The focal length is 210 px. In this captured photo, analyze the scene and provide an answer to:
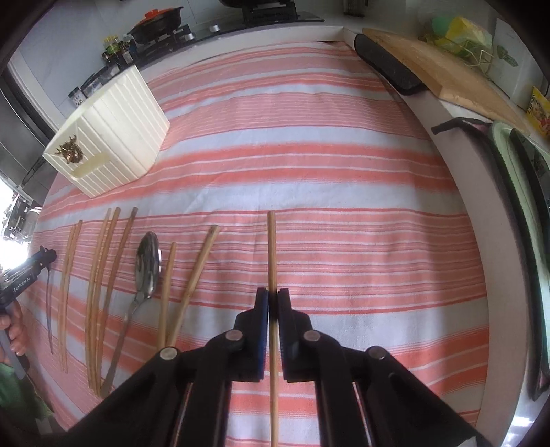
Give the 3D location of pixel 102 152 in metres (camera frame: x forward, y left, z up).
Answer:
(0.170, 0.196, 0.099)

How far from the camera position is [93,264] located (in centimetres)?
19.0

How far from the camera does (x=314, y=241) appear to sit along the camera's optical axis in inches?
6.23

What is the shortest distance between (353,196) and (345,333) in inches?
4.30

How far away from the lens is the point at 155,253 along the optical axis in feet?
0.512

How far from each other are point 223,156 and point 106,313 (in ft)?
0.700

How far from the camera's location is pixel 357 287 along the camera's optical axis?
0.455 feet

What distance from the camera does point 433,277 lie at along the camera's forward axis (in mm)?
128

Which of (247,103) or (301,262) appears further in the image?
(247,103)

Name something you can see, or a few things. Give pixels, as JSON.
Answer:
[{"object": "wooden cutting board", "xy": [439, 69]}, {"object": "single wooden chopstick", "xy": [271, 240]}]

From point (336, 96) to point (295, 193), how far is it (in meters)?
0.176

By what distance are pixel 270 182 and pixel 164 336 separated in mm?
165

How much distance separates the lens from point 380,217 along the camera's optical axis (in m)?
0.156

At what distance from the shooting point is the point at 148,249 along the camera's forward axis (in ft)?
0.512

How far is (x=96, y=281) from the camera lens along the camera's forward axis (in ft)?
0.592

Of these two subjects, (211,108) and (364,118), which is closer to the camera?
(364,118)

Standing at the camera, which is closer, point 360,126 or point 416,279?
point 416,279

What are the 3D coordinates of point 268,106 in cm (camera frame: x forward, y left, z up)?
(23.4, 0.4, 16.9)
